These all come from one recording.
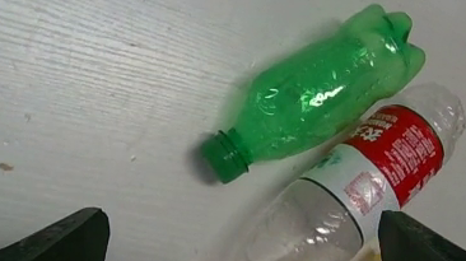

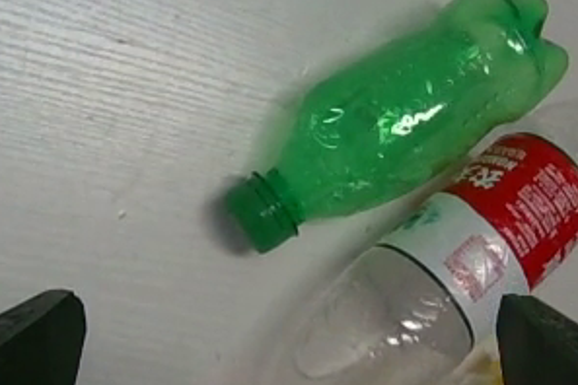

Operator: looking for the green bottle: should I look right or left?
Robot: right
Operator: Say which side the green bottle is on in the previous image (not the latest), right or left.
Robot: right
